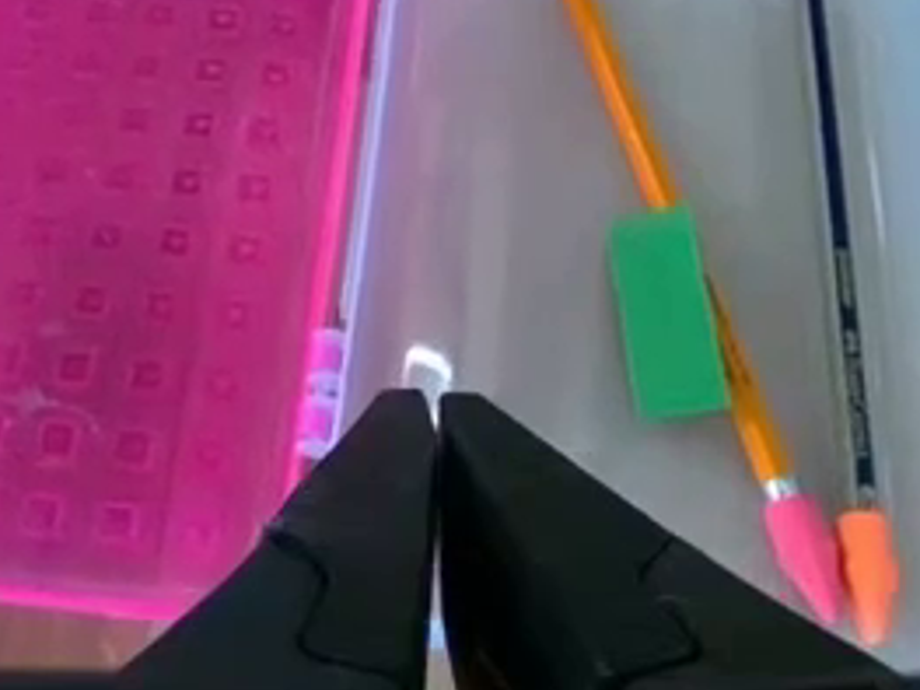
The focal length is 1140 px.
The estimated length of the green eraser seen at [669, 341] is 1.8 in.
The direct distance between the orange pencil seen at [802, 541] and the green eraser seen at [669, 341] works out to 1.9 in.
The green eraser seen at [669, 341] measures 0.8 in across.
